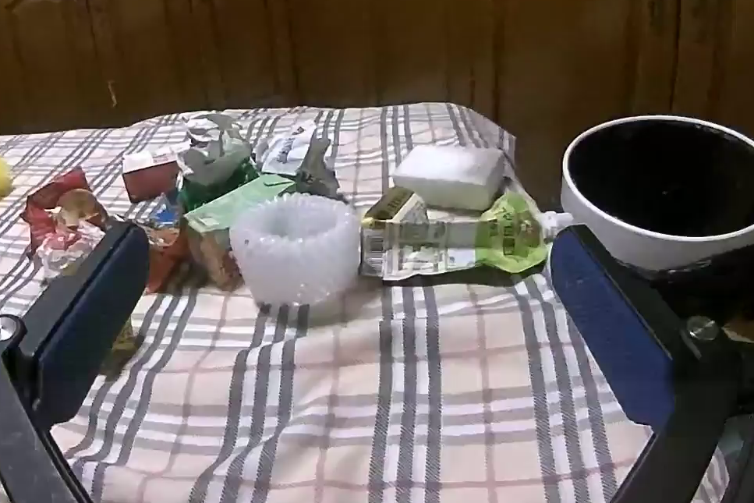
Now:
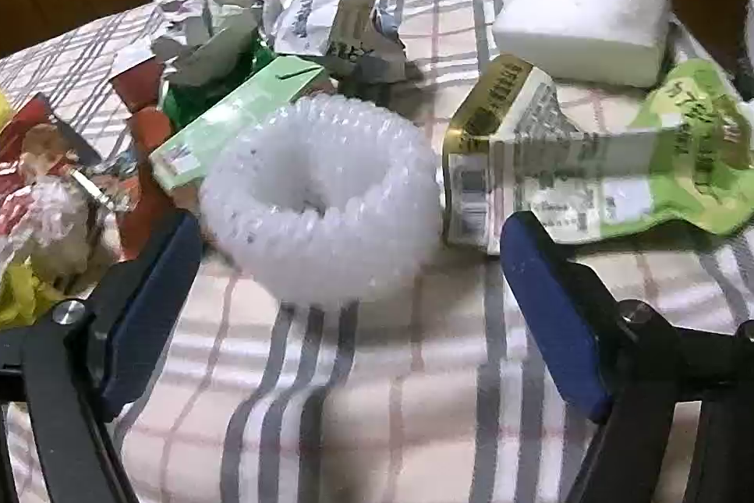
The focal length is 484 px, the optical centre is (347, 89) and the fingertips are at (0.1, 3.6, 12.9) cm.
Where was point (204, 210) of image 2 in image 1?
[231, 242]
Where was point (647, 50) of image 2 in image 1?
[481, 187]
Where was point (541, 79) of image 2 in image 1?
[418, 199]
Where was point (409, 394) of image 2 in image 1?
[344, 337]
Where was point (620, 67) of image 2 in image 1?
[466, 197]
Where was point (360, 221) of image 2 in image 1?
[321, 242]
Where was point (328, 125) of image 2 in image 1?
[303, 205]
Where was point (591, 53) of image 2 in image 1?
[449, 189]
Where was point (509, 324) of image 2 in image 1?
[395, 310]
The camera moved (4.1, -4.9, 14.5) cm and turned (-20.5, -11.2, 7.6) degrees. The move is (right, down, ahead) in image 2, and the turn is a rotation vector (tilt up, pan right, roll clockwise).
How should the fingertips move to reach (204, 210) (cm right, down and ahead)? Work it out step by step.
In image 1: (231, 242)
Lens distortion: small
Without the rotation = (231, 242) rotated by (20.5, 11.2, -7.6) degrees = (340, 69)
Parallax in y = 69 − 210 = -141 px
Pixels from centre = 69 − 89 = -20 px
Depth = (focal length × move down − pixels from centre × move ahead) / parallax = (484 × (-4.9) − (-20) × 14.5) / (-141) = (-2371.6 − (-290)) / (-141) = -2081.6 / (-141) = 14.8 cm
Right of the camera ≈ -4.6 cm
Down from the camera ≈ 3.9 cm
From the fingertips = (right, down, depth) − fingertips = (-4.6, 3.9, 14.8) − (0.1, 3.6, 12.9) = (-4.7, 0.3, 1.9) cm
Between the fingers? no
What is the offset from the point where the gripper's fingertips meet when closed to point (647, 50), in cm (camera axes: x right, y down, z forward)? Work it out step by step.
In image 1: (481, 187)
Lens distortion: too large to triangulate
Estimated depth ≈ 16.7 cm
Right of the camera ≈ 12.1 cm
Down from the camera ≈ -1.6 cm
From the fingertips = (right, down, depth) − fingertips = (12.1, -1.6, 16.7) − (0.1, 3.6, 12.9) = (12.0, -5.2, 3.8) cm
Between the fingers? no
